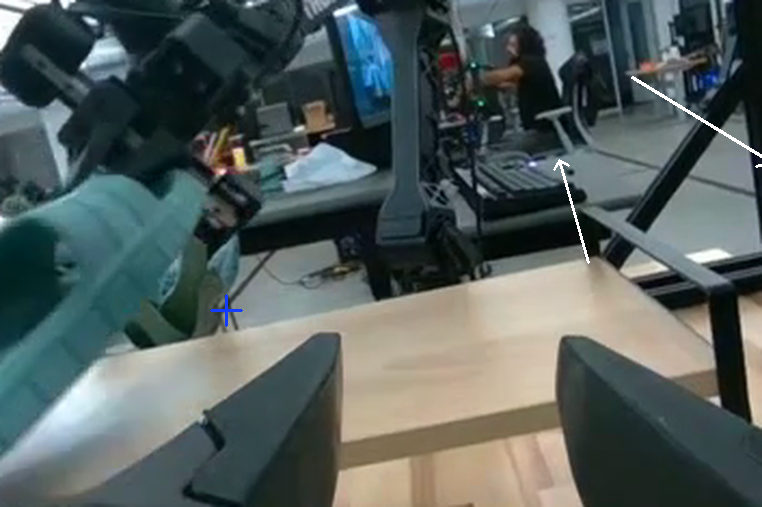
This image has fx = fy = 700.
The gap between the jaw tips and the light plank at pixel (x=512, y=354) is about 28.7 centimetres.
